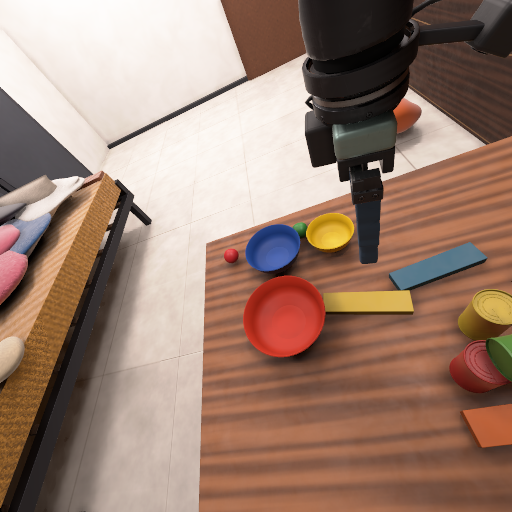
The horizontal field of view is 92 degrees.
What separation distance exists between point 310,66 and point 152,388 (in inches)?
68.71

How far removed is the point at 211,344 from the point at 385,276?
43.9cm

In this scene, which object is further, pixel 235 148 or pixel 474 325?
pixel 235 148

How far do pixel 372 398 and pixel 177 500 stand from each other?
124.8cm

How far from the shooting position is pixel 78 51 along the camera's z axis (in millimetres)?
3372

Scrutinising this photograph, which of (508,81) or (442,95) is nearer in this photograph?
(508,81)

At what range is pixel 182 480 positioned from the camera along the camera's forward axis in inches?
45.99

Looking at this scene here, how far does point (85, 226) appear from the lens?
68.86 inches

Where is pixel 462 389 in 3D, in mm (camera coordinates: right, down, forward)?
(336, 217, 401)

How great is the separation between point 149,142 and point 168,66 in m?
1.095

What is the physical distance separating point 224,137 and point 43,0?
2.729m

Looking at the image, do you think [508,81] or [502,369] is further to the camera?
[508,81]

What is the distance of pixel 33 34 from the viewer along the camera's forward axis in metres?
3.199

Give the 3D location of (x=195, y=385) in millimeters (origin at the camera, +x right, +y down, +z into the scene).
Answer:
(-344, 737, 1404)

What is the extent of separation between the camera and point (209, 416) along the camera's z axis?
519 mm

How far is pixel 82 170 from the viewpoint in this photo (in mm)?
2814

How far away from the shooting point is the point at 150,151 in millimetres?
3637

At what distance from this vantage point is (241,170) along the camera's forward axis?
8.109 feet

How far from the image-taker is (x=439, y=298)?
486 millimetres

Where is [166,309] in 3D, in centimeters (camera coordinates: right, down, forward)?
(-65.4, 39.1, 180.3)

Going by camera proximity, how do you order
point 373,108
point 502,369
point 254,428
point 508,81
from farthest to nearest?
point 508,81 → point 254,428 → point 502,369 → point 373,108

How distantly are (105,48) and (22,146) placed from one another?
216.8 centimetres

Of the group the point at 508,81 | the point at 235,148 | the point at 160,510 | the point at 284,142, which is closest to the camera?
the point at 160,510
